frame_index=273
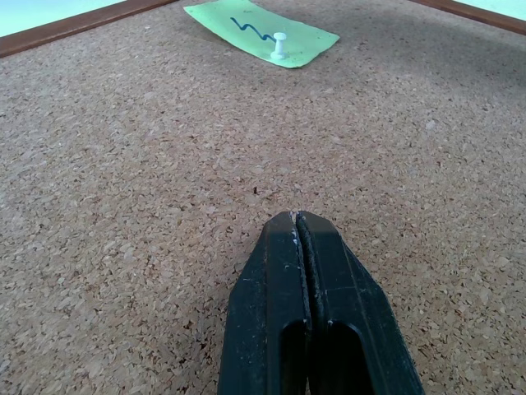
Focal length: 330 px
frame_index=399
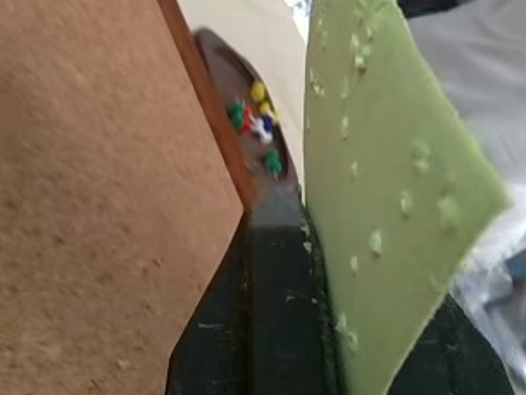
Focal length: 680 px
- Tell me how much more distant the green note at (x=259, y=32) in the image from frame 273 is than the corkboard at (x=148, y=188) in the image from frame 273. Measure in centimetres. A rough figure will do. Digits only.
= 8
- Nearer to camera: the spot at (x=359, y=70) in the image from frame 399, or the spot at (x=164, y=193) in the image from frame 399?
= spot at (x=359, y=70) in the image from frame 399
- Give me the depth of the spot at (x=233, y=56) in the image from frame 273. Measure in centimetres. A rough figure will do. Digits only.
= 18
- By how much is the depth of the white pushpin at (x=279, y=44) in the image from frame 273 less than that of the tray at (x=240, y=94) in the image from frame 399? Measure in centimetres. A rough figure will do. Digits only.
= 21
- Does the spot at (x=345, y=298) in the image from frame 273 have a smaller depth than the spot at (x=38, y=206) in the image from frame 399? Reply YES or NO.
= YES
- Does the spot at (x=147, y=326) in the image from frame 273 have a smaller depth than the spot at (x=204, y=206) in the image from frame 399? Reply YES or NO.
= YES
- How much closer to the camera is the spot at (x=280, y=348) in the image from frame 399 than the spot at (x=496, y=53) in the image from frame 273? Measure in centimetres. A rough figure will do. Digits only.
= 13
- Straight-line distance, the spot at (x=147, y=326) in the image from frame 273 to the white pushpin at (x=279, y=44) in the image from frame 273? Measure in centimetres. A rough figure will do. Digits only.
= 16
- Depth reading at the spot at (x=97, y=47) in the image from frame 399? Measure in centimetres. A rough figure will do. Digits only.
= 24
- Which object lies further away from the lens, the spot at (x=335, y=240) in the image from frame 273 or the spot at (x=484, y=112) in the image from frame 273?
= spot at (x=484, y=112) in the image from frame 273
